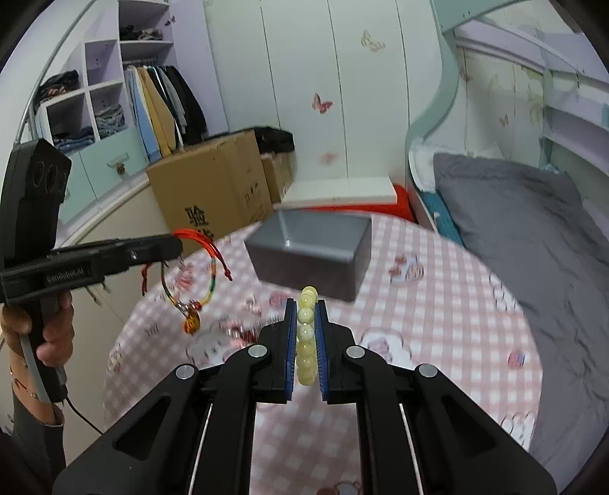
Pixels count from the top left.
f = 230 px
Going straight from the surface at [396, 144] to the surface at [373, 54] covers 0.58 m.
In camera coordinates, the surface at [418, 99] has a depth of 1.05 m.
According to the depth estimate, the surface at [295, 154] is 1.42 m from the camera.
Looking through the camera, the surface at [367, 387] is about 0.06 m away.
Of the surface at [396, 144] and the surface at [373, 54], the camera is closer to the surface at [373, 54].
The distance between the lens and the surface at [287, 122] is 1.30 m.
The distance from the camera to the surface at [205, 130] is 1.24 m.
